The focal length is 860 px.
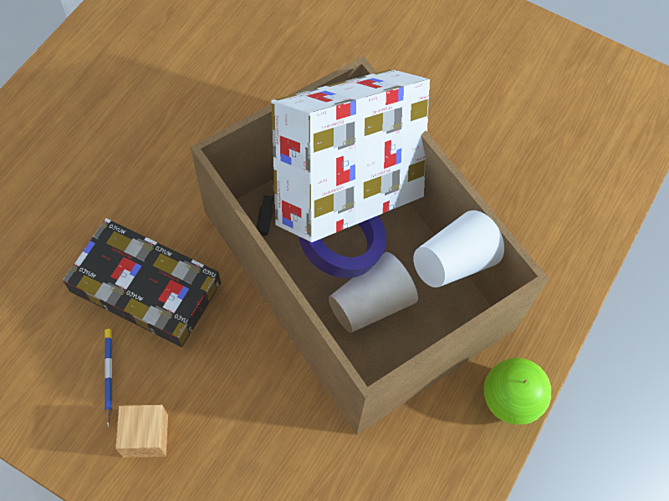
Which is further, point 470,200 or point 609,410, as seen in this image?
point 609,410

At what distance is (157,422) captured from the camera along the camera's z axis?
1.03 metres

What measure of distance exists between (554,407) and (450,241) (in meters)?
1.03

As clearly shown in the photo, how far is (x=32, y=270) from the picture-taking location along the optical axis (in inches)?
45.87

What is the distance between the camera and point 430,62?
1338mm

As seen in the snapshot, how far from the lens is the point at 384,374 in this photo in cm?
111.6

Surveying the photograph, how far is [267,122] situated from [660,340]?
127.0 centimetres

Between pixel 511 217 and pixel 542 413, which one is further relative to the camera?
pixel 511 217

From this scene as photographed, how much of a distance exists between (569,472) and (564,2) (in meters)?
1.31

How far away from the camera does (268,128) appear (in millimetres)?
1115

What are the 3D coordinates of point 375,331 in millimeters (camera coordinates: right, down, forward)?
(55, 107, 1141)

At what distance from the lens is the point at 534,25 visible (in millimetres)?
1376

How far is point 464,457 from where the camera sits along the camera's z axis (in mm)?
1076

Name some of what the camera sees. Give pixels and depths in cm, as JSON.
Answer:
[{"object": "box", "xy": [143, 281], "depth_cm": 112.0}, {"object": "block", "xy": [142, 431], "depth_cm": 102.5}, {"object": "plug", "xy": [265, 215], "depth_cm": 119.1}, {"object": "pencil", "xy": [108, 374], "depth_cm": 109.8}]

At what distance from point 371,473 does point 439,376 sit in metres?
0.15

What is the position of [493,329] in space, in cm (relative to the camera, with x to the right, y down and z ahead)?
(19.5, 9.7, 105.4)

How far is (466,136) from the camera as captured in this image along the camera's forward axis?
50.43 inches

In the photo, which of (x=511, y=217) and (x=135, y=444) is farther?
(x=511, y=217)
